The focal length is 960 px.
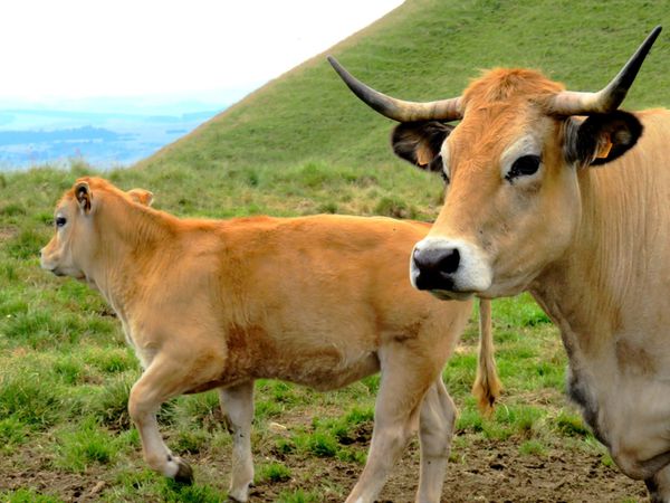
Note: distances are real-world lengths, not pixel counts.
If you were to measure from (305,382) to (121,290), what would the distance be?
4.68ft

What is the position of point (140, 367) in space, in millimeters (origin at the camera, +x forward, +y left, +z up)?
(7965, 1612, -956)

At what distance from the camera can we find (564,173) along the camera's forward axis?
4.21 meters

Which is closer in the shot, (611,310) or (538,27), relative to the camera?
(611,310)

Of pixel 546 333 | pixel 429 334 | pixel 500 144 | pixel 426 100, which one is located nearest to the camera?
pixel 500 144

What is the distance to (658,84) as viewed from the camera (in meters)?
41.9

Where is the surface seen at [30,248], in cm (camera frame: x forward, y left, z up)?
(1195, 378, 3)

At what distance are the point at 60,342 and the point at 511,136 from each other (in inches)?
233

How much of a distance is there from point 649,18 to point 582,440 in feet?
158

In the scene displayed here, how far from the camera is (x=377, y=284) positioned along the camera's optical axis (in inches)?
220

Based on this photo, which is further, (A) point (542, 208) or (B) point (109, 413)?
(B) point (109, 413)

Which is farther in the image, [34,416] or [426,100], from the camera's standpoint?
[426,100]

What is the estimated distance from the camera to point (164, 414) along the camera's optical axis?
7.12m

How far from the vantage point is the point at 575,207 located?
14.1 feet

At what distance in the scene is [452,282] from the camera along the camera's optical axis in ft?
12.7

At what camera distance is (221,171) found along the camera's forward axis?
20734mm

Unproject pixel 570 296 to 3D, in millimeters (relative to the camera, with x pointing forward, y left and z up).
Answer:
(4598, -1123, -216)

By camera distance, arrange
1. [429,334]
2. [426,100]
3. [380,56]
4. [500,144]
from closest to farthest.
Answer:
[500,144] < [429,334] < [426,100] < [380,56]

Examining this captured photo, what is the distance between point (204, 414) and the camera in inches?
279

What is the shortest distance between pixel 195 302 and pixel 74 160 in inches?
538

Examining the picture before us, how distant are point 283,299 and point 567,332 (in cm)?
178

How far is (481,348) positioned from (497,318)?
3.70 m

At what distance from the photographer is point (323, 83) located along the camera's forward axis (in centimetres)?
5547
